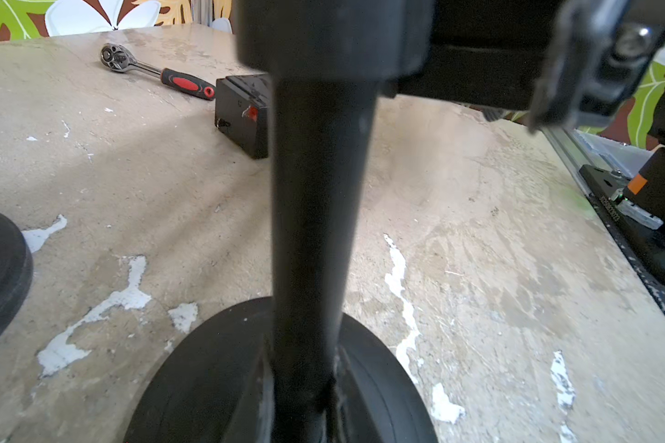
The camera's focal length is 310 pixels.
If I wanted my jaws lined up with the small black box at 244,94, how far would I slide sideways? Report lengths in centimeters. Roughly is fine. Format: JSON Count right as positive.
Answer:
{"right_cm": -5}
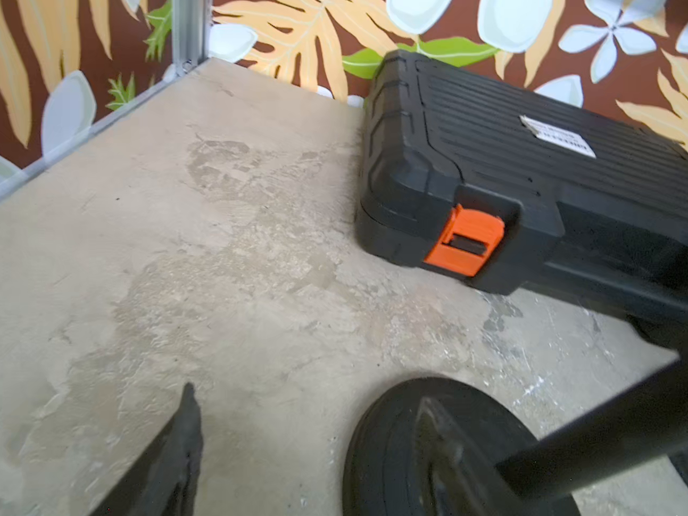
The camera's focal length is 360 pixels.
If I wanted my jaws lined up with the black tool case at 631,233, how far would I slide sideways? Report lengths in centimeters. Roughly is fine. Format: JSON Use signs: + is right.
Answer:
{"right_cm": 24}
